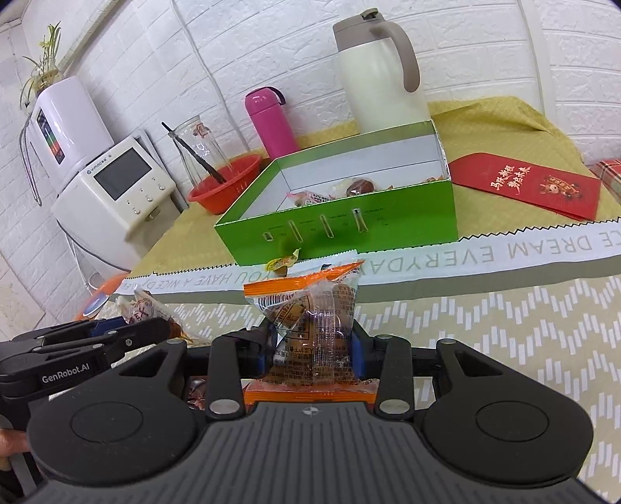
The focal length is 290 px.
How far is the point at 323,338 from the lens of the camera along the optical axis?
117 mm

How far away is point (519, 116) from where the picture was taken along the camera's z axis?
1.211ft

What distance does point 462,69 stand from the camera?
39.5 cm

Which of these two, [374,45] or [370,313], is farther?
[374,45]

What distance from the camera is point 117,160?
62.1 centimetres

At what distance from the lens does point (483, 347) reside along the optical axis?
0.552 feet

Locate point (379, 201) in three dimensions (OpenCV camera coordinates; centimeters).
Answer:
(6.1, -4.5, 25.3)

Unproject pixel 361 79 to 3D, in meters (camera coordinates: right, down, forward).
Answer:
(0.075, -0.261, 0.379)

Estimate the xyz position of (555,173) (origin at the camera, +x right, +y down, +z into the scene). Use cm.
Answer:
(31.0, -9.9, 26.0)

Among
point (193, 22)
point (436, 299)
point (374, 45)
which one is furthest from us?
point (193, 22)

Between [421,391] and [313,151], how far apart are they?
0.393 meters

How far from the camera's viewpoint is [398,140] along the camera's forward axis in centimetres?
40.1

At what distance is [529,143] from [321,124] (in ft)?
1.329

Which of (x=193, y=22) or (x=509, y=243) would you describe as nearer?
(x=509, y=243)

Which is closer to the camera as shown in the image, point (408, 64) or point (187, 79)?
point (408, 64)

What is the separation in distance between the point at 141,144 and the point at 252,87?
399mm

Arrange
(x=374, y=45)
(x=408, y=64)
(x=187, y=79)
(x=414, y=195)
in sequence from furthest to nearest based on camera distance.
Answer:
(x=187, y=79)
(x=374, y=45)
(x=408, y=64)
(x=414, y=195)

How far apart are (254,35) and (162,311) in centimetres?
54.6

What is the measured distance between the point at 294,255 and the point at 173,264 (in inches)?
11.11

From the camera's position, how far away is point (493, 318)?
18.1cm

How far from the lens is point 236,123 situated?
606 mm

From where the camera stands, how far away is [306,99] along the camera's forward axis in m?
0.530

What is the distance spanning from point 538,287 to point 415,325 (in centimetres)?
10.9
